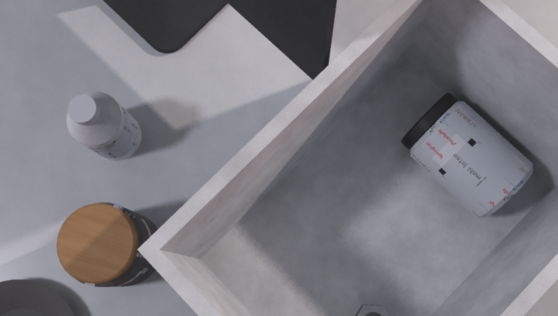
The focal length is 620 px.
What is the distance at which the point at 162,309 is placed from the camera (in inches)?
28.44

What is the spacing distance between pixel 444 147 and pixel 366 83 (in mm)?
111

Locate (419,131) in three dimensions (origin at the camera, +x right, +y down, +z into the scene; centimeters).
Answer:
(15.4, -2.9, 67.7)

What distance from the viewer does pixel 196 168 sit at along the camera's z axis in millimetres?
754

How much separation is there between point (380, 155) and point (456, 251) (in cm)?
14.3

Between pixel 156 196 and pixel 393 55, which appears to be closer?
pixel 393 55

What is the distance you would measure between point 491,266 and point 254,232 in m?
0.269

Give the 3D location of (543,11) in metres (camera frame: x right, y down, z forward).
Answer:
(0.335, -0.185, 0.779)

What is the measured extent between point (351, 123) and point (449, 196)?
0.476 feet

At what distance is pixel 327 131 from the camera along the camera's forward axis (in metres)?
0.734

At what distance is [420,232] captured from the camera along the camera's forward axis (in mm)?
727

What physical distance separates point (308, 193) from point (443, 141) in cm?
17.2

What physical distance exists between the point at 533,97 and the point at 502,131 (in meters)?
0.115

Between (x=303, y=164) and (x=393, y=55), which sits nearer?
(x=393, y=55)

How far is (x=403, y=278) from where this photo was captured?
71.7 centimetres

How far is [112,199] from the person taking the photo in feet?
2.461

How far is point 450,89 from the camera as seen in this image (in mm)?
739

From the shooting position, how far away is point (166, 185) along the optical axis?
0.751 m

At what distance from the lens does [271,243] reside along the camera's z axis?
0.730 meters

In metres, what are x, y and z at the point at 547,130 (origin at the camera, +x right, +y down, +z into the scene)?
(0.276, -0.028, 0.633)
